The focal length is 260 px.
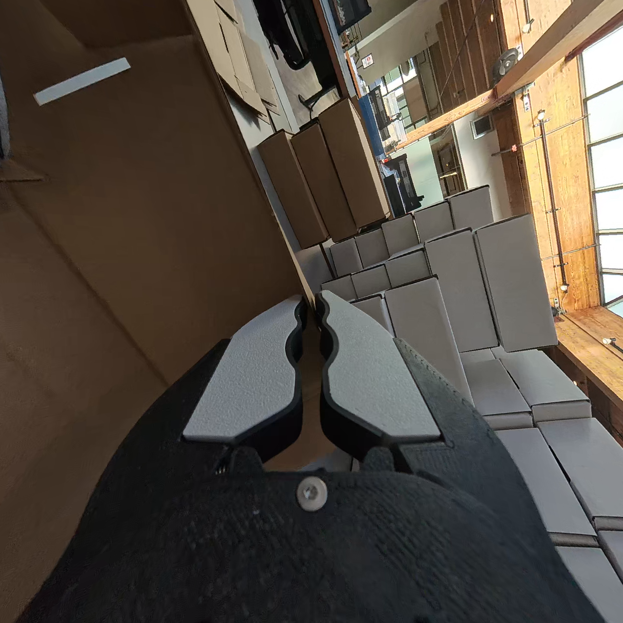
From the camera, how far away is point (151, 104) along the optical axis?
0.350ft

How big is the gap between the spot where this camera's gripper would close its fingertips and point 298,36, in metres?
2.550

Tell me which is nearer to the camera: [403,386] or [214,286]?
[403,386]

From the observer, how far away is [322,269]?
46.2cm

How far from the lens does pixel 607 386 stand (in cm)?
402.6

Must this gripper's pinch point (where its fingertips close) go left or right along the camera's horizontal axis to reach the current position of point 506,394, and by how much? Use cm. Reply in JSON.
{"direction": "right", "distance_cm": 24.3}

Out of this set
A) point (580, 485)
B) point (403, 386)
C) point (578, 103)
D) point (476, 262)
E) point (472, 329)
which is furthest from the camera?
point (578, 103)

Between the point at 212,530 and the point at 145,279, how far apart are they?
123 mm

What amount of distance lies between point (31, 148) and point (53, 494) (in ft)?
0.468

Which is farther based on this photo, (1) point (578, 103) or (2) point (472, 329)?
(1) point (578, 103)

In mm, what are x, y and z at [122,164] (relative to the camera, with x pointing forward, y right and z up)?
(115, -83, 64)

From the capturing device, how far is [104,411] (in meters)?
0.124

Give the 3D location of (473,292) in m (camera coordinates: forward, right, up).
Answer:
(0.326, 0.202, 0.024)

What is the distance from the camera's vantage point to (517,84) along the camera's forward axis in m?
4.329

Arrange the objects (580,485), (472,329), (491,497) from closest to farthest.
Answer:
(491,497) → (580,485) → (472,329)

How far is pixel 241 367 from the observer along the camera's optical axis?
0.083 m

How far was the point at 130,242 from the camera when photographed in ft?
0.415

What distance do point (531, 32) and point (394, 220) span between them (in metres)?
6.972

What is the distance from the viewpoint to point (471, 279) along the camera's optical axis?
1.060 ft

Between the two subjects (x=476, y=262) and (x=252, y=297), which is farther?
(x=476, y=262)

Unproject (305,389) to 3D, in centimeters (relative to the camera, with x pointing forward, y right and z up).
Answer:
(13.7, -0.3, -4.1)

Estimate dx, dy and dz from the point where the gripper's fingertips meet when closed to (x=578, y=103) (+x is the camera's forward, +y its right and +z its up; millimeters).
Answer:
(4460, 4695, 3665)

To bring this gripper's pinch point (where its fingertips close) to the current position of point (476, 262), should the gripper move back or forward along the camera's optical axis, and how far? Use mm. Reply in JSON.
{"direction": "forward", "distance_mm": 172}

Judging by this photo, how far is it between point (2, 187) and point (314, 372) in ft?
0.525

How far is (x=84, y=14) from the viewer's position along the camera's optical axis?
9.9cm

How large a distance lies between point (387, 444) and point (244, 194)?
113mm

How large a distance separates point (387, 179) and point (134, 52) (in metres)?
1.827
